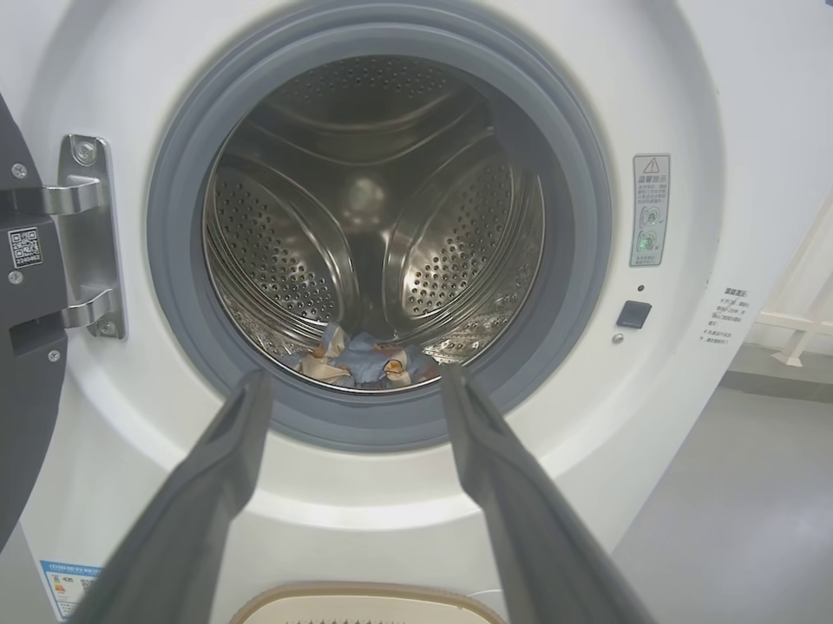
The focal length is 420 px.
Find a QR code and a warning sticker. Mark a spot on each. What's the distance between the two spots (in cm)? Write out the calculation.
QR code: pixel (23, 237), depth ≈ 22.2 cm
Warning sticker: pixel (652, 163), depth ≈ 28.5 cm
Offset in the image plane ≈ 38.7 cm
Depth offset = 28.5 − 22.2 = 6.3 cm
Total distance = √(offset in the image plane² + depth offset²) = √(38.7² + 6.3²) = 39.2 cm
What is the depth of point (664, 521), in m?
0.773
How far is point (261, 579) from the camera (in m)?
0.425
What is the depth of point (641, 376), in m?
0.354
